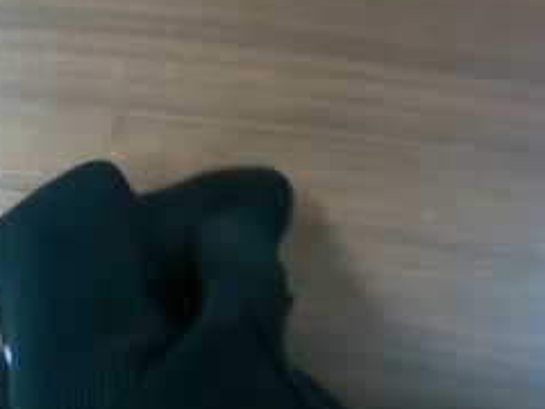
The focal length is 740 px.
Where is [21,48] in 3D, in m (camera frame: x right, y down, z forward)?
(-0.141, -0.089, 0.400)

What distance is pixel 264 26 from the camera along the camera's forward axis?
1.412 ft

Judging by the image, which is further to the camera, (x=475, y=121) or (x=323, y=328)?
(x=475, y=121)

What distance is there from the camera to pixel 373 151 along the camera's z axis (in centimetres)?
43.5

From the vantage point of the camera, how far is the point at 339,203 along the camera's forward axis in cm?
42.8

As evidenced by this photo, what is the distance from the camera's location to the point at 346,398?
417mm

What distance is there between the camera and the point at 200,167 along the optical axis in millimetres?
414

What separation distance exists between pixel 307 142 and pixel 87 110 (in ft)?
0.409

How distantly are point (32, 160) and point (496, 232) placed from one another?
25.9 centimetres

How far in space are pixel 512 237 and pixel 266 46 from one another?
17.1 cm

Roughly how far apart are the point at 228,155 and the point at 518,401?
204 millimetres

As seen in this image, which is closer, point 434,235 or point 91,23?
point 91,23

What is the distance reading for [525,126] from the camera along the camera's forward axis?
1.492 feet

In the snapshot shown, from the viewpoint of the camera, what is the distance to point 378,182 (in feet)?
1.423

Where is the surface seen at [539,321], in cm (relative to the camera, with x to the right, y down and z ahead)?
(14.0, 6.3, 44.4)

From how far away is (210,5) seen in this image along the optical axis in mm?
425

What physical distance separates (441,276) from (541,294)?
55mm

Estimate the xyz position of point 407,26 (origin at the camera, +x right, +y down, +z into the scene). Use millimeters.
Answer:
(74, -102, 448)

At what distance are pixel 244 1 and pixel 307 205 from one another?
0.122 meters

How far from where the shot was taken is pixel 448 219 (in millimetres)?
440
